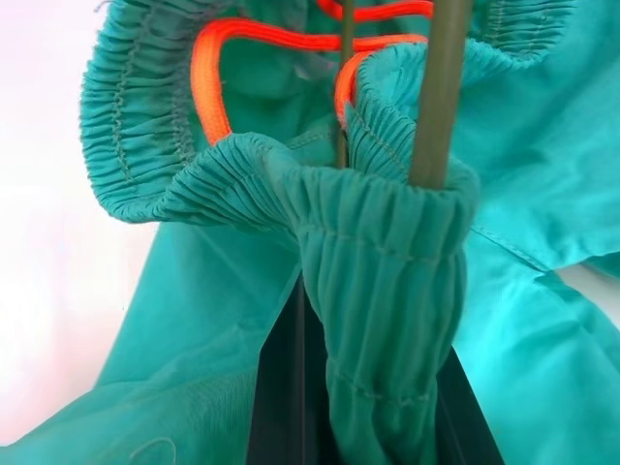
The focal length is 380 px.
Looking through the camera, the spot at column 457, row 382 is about 6.1cm away.
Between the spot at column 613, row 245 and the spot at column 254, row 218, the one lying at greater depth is the spot at column 613, row 245.
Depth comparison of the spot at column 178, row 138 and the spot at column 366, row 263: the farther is the spot at column 178, row 138.
